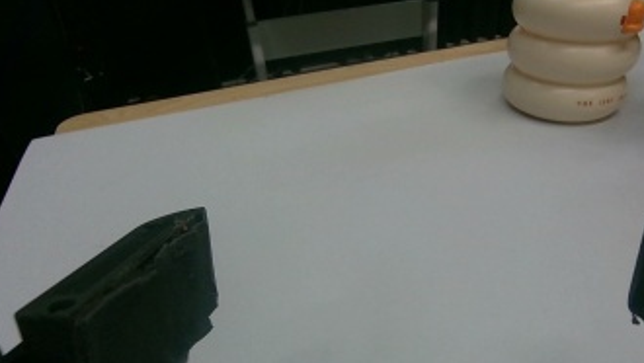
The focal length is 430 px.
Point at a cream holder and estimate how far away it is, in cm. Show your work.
Position in the image: (572, 38)
Opposite edges: (510, 38), (638, 55)
Size in pixels = sqrt((638 - 510)^2 + (55 - 38)^2) = 129 px
Real size ≈ 9.6 cm
Distance = focal length * real size / size in pixels = 430 * 9.6 / 129 = 32.0 cm
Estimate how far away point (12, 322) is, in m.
0.203
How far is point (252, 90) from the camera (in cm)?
48.0
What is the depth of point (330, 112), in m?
0.381
